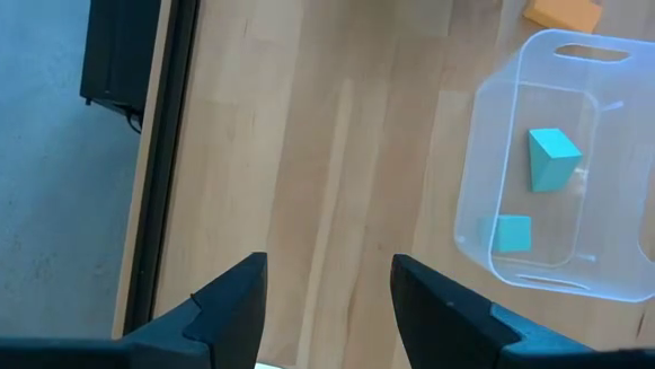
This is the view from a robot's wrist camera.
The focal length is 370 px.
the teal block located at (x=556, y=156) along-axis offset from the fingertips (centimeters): 22.4
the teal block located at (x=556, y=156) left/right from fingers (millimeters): right 220
